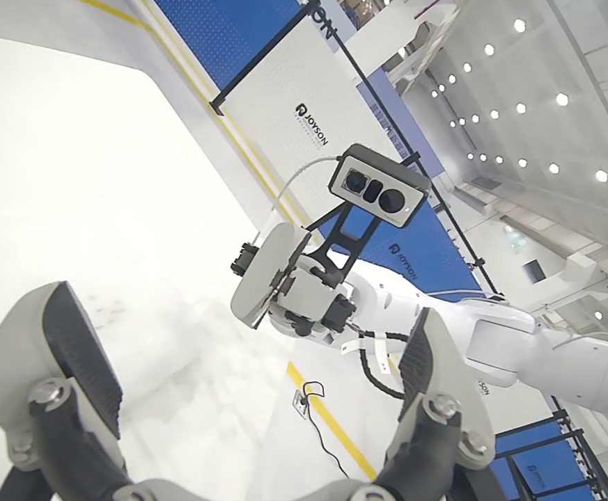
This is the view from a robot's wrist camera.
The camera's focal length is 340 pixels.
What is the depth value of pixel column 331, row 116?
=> Around 292.5 cm
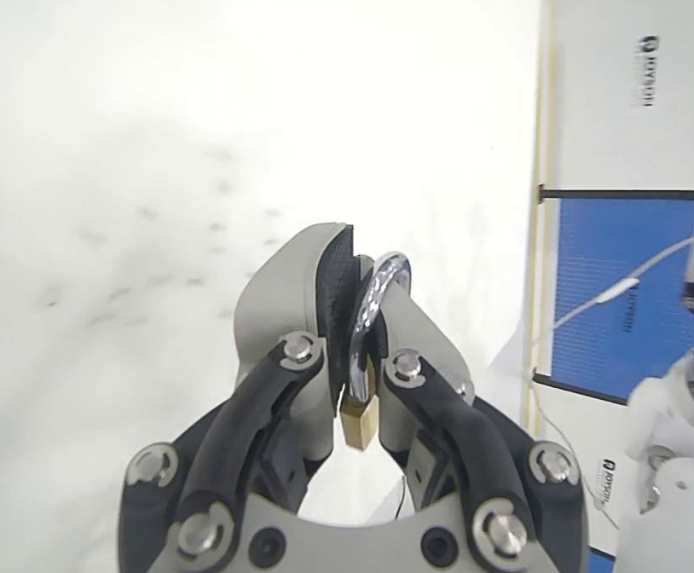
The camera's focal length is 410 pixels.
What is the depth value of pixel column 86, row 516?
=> Around 15.7 cm
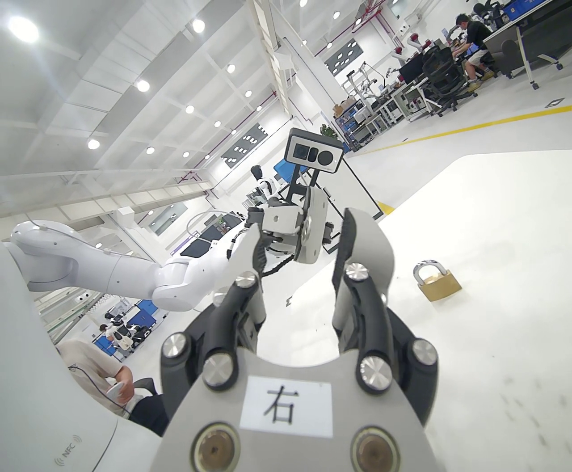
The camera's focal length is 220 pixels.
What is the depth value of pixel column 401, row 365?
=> Around 7.7 cm
